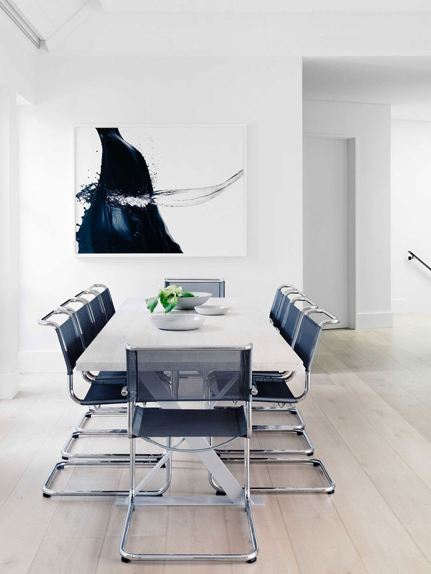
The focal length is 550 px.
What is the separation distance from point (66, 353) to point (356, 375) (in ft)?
9.21

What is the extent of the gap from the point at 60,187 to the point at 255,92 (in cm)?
180

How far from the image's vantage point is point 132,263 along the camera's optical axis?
15.1ft

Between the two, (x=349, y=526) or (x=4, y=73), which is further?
(x=4, y=73)

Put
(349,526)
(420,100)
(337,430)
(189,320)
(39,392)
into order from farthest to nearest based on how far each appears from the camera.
1. (420,100)
2. (39,392)
3. (337,430)
4. (189,320)
5. (349,526)

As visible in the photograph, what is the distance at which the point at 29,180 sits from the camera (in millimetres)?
4516

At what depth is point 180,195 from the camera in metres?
4.53

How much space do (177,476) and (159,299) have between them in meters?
0.90

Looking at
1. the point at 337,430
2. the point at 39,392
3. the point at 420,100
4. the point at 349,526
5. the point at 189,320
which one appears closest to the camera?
the point at 349,526

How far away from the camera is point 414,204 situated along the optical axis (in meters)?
8.10

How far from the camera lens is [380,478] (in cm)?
261

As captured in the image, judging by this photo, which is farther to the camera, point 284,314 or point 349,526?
point 284,314

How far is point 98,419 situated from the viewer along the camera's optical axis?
3494 millimetres

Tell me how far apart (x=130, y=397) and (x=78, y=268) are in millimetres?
2778

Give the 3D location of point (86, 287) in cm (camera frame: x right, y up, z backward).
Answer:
(-109, 0, -460)

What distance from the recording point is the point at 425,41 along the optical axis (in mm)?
4527

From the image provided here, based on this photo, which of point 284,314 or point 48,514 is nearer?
point 48,514

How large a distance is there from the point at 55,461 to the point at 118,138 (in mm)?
2694

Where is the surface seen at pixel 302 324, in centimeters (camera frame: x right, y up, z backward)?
(44, -19, -278)

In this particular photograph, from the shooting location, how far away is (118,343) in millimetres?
2381

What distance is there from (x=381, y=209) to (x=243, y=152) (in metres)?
2.76

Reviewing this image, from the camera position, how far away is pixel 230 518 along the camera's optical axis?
224 centimetres

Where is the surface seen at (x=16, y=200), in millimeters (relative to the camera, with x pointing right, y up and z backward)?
(-1513, 662, -4164)
